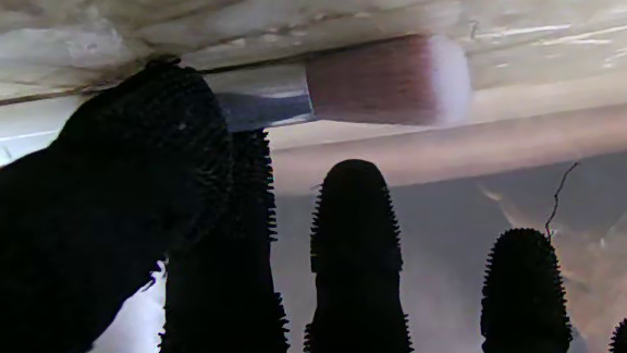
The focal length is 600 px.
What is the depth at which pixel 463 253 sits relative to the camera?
36.8cm

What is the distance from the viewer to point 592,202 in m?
0.35

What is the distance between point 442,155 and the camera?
14.85 inches

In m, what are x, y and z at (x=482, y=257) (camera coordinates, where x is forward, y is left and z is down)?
(0.364, -0.107, 0.051)

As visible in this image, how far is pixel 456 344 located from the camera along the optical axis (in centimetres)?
36.1

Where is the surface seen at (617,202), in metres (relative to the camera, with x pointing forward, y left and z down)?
(0.350, -0.189, 0.016)

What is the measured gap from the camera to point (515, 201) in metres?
0.36

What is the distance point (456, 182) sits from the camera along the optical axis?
0.38 meters

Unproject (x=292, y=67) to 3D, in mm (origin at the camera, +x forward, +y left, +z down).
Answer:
(108, 3, -20)

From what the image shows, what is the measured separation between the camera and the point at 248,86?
0.365ft

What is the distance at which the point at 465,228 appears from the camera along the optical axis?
1.212 ft

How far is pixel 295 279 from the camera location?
1.275ft
